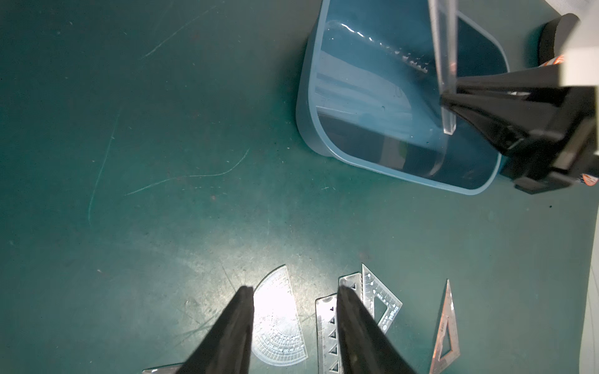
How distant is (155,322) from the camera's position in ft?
0.609

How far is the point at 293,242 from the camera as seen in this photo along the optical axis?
0.227 metres

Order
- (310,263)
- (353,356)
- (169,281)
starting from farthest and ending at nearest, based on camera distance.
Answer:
(310,263), (169,281), (353,356)

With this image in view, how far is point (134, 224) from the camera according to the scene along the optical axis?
178mm

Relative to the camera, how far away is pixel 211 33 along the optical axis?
19.3 centimetres

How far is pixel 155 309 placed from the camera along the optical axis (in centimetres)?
18.5

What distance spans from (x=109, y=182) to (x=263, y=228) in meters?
0.135

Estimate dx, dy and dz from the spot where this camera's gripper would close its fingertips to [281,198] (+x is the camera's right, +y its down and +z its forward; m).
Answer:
(-0.016, -0.034, 0.126)

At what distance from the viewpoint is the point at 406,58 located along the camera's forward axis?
26.4 centimetres

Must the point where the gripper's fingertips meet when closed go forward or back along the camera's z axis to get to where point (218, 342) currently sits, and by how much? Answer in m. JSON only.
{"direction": "back", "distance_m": 0.031}

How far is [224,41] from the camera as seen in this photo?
7.77 inches

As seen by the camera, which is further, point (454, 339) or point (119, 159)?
point (454, 339)

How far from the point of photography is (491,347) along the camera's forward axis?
0.353 metres

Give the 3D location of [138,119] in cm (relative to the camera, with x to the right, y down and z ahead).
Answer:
(-13.3, -4.9, 17.7)

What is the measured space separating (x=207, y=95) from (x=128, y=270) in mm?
159

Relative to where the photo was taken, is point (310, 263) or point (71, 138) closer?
point (71, 138)

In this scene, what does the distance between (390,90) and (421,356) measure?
34.7cm

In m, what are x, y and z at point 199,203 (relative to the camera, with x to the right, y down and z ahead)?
(-0.090, 0.019, 0.195)

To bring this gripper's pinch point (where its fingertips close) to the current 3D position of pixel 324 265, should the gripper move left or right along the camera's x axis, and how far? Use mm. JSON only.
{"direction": "right", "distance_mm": 32}

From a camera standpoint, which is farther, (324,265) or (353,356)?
(324,265)

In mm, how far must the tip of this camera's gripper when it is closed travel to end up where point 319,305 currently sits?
168

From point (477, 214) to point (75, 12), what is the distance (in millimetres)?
515

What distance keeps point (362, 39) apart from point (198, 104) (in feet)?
0.643

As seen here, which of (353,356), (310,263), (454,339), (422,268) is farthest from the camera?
(454,339)

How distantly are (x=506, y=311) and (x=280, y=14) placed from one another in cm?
55.4

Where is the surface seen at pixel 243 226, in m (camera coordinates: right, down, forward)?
(-0.053, 0.041, 0.209)

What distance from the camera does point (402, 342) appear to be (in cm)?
28.4
